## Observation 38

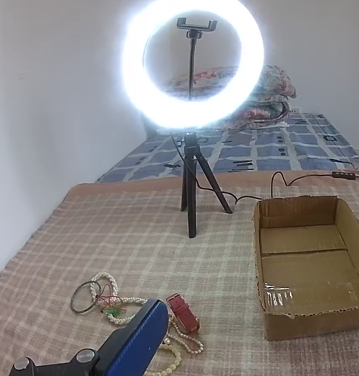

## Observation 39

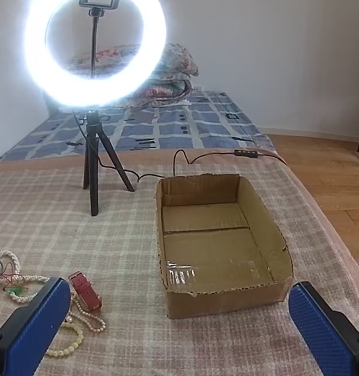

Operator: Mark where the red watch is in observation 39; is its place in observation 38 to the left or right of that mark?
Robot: right
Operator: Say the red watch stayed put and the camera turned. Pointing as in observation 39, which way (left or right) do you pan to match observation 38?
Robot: left
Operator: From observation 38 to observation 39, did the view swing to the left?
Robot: no
